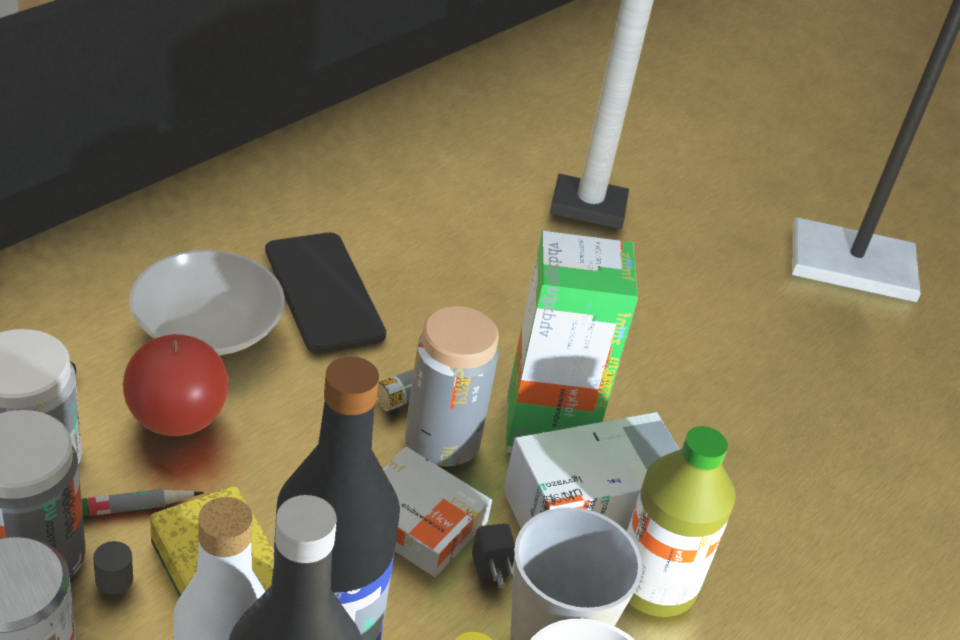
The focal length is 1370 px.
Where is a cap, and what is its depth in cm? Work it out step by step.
Pixel: (113, 567)
Edge pixels: (113, 541), (113, 593)
Size in pixels = 593 − 541 = 52 px
Physical size ≈ 3.7 cm
Depth = focal length × physical size / size in pixels = 1370 × 3.7 / 52 = 97.5 cm
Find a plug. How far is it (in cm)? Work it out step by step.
Pixel: (494, 552)
Edge pixels: (493, 525), (493, 578)
Size in pixels = 578 − 525 = 53 px
Physical size ≈ 4.0 cm
Depth = focal length × physical size / size in pixels = 1370 × 4.0 / 53 = 103.4 cm
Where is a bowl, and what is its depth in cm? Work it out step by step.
Pixel: (208, 299)
Edge pixels: (135, 281), (280, 317)
Size in pixels = √((280 − 135)² + (317 − 281)²) = 149 px
Physical size ≈ 13.1 cm
Depth = focal length × physical size / size in pixels = 1370 × 13.1 / 149 = 120.4 cm
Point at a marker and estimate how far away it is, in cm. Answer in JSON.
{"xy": [133, 501], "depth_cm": 104.2}
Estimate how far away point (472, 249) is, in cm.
134.3
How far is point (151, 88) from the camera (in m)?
1.413
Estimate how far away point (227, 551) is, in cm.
76.5
